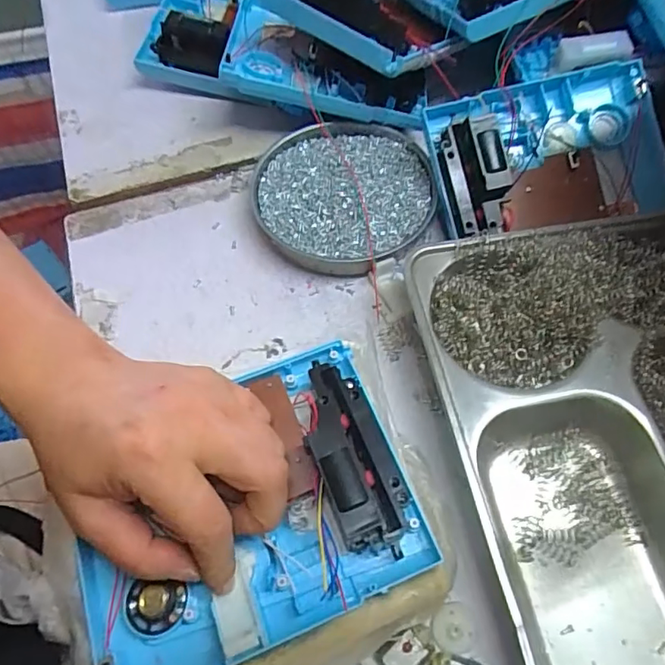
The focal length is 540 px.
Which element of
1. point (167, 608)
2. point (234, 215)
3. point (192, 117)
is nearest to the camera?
point (167, 608)

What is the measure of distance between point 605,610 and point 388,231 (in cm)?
26.2

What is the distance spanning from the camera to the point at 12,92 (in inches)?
40.33

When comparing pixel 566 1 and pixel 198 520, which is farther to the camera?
pixel 566 1

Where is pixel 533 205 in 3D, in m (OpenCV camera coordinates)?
(0.143, -0.091, 0.378)

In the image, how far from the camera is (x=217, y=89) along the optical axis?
459 millimetres

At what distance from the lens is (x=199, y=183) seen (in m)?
0.43

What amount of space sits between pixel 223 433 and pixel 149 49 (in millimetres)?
378

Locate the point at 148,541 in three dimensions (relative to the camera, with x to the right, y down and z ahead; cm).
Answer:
(-8.3, 9.4, 24.6)

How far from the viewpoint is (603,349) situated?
310mm

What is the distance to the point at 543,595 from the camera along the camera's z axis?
0.28 meters

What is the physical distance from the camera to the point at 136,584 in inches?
10.37

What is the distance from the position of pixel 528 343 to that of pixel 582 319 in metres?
0.03

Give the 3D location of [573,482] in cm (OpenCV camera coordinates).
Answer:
(13.8, 8.6, 30.5)

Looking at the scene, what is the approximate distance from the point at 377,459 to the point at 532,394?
0.10 metres

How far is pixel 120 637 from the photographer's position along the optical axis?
0.827ft

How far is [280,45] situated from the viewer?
44.7 centimetres

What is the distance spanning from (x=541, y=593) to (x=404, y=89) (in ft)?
1.20

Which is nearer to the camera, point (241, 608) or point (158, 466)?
point (158, 466)

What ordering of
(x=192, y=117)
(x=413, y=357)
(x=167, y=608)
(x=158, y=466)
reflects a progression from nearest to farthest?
(x=158, y=466)
(x=167, y=608)
(x=413, y=357)
(x=192, y=117)

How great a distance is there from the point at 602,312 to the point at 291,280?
20.5cm

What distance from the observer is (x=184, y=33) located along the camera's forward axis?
439 mm
